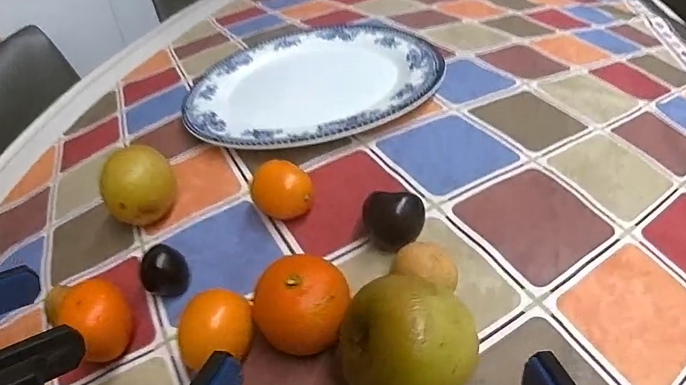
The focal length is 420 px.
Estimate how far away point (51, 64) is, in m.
0.634
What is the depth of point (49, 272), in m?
0.209
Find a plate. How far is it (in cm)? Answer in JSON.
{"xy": [309, 91], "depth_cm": 31.6}
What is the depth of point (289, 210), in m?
0.210
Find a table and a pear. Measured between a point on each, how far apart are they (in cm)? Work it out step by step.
Table: at (614, 179), depth ≈ 23.0 cm
Pear: at (408, 343), depth ≈ 12.3 cm
Offset in the image plane ≈ 15.2 cm
Depth offset = 23.0 − 12.3 = 10.7 cm
Straight-line distance = √(offset in the image plane² + depth offset²) = √(15.2² + 10.7²) = 18.6 cm
